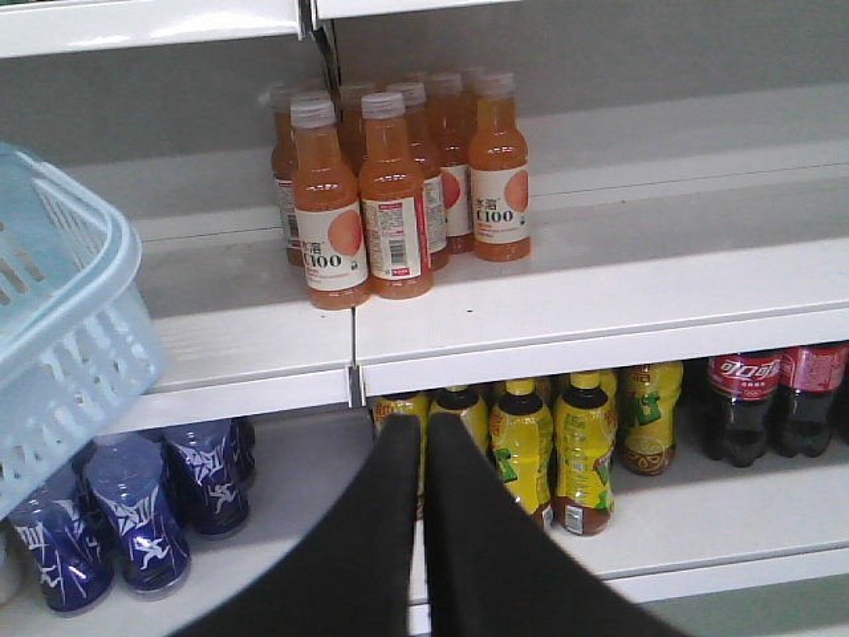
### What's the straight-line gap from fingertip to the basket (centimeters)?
35.4

